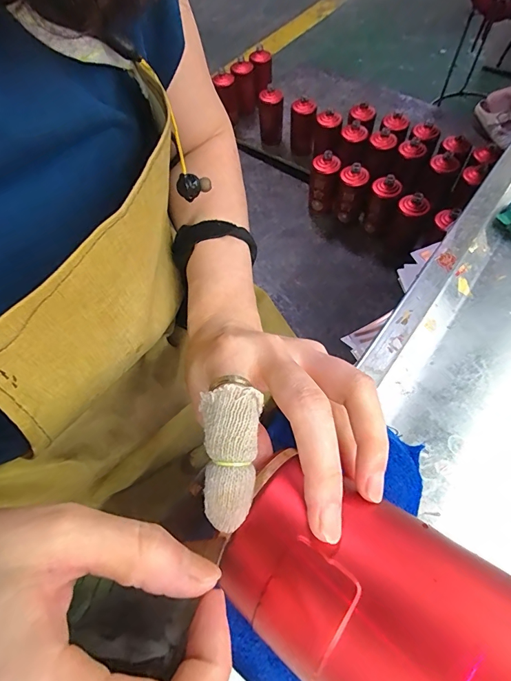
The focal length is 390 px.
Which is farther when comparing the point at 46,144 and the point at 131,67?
the point at 131,67

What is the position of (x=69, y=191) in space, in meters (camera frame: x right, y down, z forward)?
(-0.091, -0.073, 0.190)

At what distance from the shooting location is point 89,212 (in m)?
0.199

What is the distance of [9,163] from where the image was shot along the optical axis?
0.170 m

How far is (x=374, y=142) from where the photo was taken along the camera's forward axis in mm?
1156

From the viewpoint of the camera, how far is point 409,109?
4.922 ft

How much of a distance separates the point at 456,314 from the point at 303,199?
1.012 m

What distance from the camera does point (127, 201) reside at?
0.167m

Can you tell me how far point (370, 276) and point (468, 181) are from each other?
1.166 feet

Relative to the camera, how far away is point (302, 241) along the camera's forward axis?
1.191 meters

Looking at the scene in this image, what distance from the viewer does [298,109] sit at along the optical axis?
4.176 ft

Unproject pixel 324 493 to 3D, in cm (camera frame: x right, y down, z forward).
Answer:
(2.7, 6.0, 15.1)

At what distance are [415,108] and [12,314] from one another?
1.744 metres

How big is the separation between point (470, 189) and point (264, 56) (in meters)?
0.960

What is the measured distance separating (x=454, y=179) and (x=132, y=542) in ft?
4.069

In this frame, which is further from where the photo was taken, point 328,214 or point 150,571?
point 328,214

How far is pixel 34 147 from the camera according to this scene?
0.573ft

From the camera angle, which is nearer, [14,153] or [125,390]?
[14,153]

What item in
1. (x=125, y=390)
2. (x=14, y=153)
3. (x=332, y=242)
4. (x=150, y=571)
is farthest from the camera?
(x=332, y=242)

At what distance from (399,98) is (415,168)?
2.174 feet

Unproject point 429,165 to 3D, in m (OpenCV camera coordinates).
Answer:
(0.498, -0.502, 1.110)

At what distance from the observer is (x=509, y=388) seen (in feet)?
1.017

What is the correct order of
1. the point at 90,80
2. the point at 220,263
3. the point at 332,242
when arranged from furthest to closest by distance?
the point at 332,242 → the point at 220,263 → the point at 90,80
